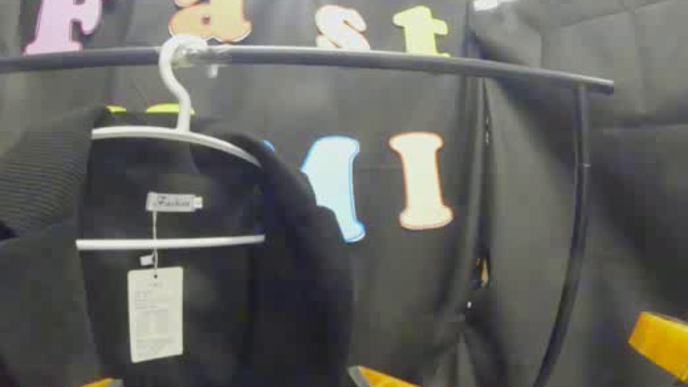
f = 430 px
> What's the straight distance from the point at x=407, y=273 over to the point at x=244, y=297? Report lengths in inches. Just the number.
26.2
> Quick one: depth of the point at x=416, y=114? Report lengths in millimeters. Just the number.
1105
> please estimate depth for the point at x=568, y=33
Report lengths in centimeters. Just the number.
109.8
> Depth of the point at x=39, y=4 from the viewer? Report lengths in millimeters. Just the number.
905
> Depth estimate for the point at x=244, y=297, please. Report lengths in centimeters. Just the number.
40.5
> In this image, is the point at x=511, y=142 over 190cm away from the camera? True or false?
False.
